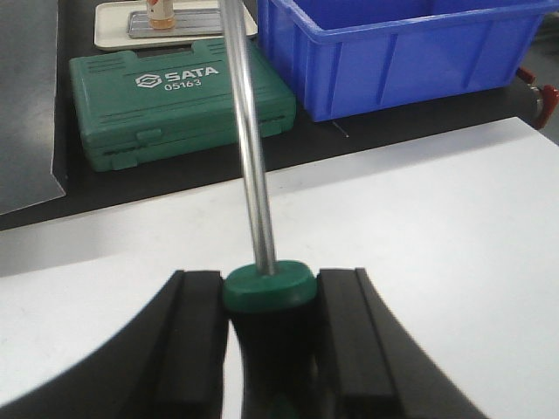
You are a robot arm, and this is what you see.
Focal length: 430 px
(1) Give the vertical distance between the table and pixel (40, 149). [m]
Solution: around 0.11 m
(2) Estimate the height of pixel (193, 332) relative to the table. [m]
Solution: around 0.40 m
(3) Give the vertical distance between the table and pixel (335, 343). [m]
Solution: around 0.40 m
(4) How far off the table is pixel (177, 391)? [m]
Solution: around 0.40 m
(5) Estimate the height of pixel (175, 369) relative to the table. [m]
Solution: around 0.40 m
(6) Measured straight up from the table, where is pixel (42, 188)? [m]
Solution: around 0.10 m
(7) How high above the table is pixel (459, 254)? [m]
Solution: around 0.00 m
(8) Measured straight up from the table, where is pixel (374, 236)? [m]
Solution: around 0.00 m
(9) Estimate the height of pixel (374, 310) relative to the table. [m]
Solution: around 0.40 m
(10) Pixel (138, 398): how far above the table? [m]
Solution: around 0.41 m
